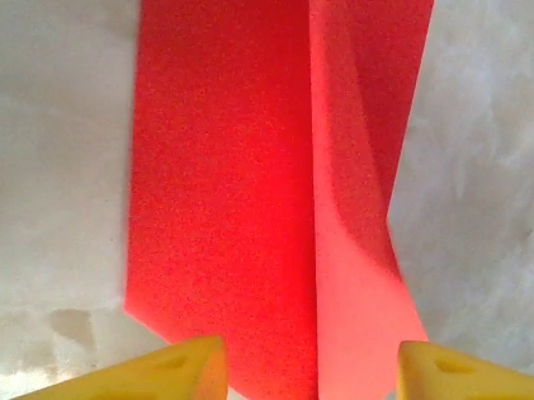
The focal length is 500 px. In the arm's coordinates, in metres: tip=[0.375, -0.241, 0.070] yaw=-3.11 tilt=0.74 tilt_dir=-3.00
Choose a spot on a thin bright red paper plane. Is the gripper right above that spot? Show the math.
Thin bright red paper plane: at (283, 37)
Going straight down, the gripper lands at: (173, 254)
Error right in the image ≈ 0.037 m
Error up in the image ≈ 0.053 m
Image right, in the arm's axes = (cos(yaw), sin(yaw)) = (cos(-3.11), sin(-3.11)) = (-1.000, -0.032)
Image up, in the arm's axes = (-sin(yaw), cos(yaw)) = (0.032, -1.000)
Move = error right × image right + error up × image up = 0.037 × (-1.000, -0.032) + 0.053 × (0.032, -1.000) = (-0.035, -0.054) m
New position = tip + move = (0.375, -0.241) + (-0.035, -0.054) = (0.340, -0.295) m
Distance to move = √((-0.035)² + (-0.054)²) = 0.064 m
Lined up (within 0.02 m)? 0.064 ≥ 0.02, so no
